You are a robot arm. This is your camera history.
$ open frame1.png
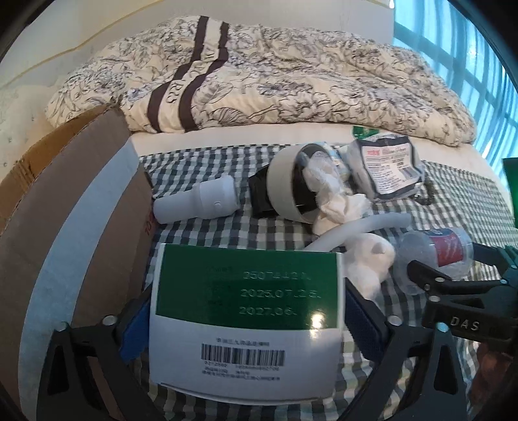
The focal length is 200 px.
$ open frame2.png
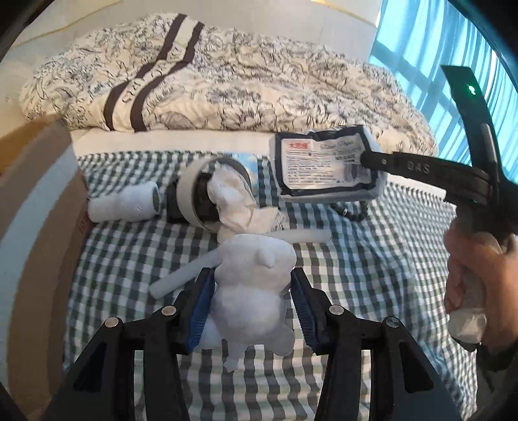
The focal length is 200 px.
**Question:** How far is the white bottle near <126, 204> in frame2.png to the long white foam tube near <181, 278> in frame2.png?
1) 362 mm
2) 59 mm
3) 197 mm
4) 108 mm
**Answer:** 4

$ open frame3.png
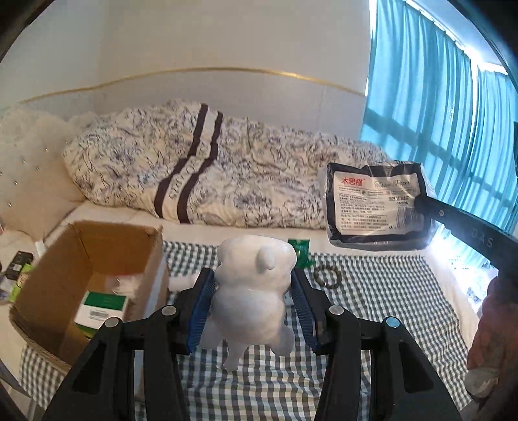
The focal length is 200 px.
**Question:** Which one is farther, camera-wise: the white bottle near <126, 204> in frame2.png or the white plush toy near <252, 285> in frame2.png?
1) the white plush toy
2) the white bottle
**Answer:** 2

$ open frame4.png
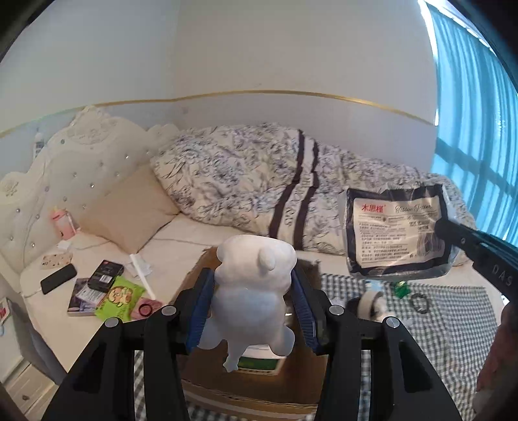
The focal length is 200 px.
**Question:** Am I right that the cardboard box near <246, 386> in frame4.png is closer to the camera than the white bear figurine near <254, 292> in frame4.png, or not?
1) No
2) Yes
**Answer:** 1

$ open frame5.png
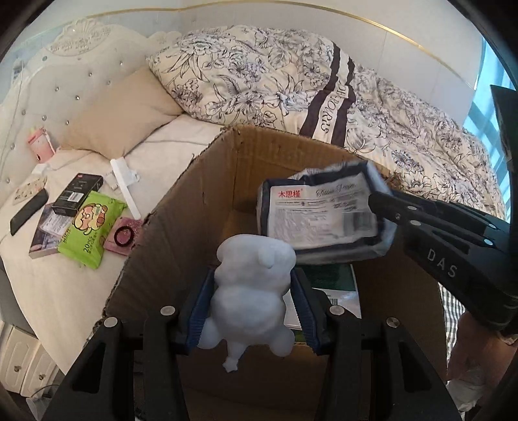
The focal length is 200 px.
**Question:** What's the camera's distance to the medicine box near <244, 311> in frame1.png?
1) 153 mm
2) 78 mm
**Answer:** 2

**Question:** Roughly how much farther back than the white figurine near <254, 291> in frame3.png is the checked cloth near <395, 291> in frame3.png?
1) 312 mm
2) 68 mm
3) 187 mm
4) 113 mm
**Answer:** 1

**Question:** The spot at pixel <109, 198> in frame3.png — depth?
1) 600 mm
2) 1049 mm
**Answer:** 1

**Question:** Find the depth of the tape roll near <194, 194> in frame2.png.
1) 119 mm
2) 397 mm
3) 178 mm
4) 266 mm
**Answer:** 3

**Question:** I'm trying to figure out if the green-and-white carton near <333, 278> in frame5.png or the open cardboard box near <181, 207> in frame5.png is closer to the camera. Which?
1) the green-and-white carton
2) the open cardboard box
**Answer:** 2

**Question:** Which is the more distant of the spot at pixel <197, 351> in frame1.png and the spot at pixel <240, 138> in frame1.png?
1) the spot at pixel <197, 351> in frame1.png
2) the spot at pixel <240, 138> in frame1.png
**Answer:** 2

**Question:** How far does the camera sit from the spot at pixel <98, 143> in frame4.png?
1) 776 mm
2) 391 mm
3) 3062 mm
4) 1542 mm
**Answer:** 1

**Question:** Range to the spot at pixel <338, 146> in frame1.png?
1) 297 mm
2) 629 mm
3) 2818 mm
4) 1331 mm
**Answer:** 1

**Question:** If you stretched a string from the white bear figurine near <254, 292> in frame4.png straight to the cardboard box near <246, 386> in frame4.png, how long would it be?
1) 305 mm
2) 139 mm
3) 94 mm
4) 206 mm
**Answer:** 1

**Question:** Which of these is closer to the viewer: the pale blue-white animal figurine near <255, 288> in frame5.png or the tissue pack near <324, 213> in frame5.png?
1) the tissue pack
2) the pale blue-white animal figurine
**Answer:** 2

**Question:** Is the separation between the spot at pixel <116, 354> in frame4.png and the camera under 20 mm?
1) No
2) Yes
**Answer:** 1

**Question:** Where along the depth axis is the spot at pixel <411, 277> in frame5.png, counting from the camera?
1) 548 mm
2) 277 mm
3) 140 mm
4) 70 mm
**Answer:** 3

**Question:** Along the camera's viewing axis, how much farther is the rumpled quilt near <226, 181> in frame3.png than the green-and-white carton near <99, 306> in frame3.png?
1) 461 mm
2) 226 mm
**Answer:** 1

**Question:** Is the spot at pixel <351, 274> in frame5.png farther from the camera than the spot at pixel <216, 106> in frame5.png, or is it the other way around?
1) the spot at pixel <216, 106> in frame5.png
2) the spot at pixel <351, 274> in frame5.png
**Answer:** 1

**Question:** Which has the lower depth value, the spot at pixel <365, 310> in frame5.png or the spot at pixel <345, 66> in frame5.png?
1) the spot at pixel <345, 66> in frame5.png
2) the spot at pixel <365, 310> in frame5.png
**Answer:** 2

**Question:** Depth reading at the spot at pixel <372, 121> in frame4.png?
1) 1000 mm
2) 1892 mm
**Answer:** 1

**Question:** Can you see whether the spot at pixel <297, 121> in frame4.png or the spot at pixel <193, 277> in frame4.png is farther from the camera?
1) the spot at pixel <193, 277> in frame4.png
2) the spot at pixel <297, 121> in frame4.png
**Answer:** 2

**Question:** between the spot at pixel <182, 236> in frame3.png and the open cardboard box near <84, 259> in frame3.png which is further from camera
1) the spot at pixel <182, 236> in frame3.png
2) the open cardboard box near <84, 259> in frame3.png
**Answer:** 1

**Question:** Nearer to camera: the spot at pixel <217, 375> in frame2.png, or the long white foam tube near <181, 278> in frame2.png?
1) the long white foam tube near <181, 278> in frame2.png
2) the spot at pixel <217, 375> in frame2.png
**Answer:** 2

